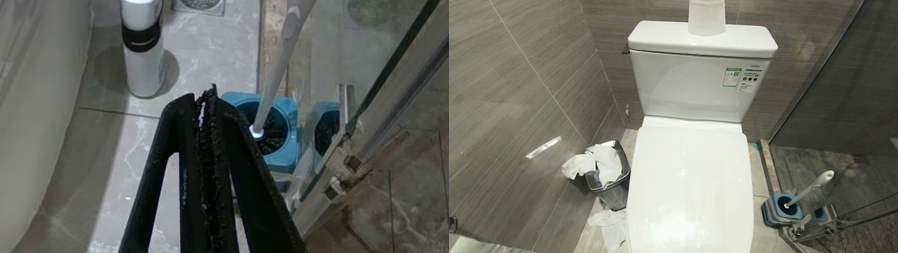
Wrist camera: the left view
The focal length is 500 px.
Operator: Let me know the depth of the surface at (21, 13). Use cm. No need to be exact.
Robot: About 42 centimetres from the camera.
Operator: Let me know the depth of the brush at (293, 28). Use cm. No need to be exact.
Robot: About 45 centimetres from the camera.
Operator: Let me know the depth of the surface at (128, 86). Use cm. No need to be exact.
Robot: About 83 centimetres from the camera.
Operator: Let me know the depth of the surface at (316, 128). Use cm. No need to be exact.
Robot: About 52 centimetres from the camera.
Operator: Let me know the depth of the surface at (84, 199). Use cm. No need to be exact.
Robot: About 73 centimetres from the camera.
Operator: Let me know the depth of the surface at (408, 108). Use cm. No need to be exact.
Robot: About 34 centimetres from the camera.
